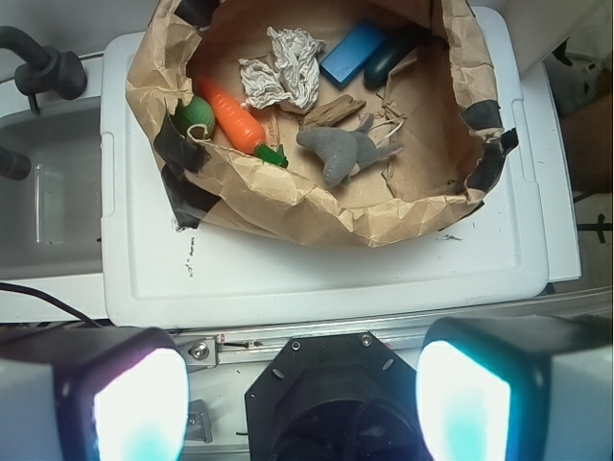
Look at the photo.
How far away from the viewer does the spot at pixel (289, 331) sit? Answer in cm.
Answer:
around 29.4 cm
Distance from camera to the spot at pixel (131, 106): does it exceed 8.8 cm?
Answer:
yes
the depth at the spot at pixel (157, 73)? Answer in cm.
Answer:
around 21.0 cm
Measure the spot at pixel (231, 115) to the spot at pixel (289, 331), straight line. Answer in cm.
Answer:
around 20.3 cm
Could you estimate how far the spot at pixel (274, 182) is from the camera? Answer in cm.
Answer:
around 19.6 cm
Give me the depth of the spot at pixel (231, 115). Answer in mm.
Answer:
around 280 mm
